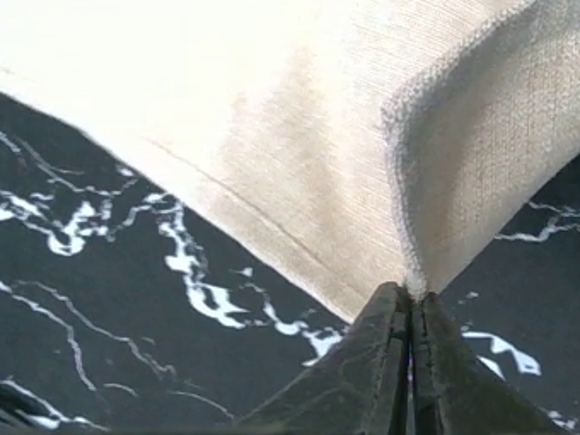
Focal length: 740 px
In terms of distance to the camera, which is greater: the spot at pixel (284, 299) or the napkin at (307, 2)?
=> The spot at pixel (284, 299).
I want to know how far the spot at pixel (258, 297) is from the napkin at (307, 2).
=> Approx. 12.3 cm.
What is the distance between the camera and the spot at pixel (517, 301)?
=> Approx. 26.9 cm.
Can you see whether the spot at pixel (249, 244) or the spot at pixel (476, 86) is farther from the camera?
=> The spot at pixel (249, 244).
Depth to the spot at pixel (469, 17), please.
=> Approx. 22.6 cm.
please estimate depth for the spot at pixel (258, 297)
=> Approx. 31.2 cm.
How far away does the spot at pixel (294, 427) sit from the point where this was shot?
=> Approx. 8.0 cm.
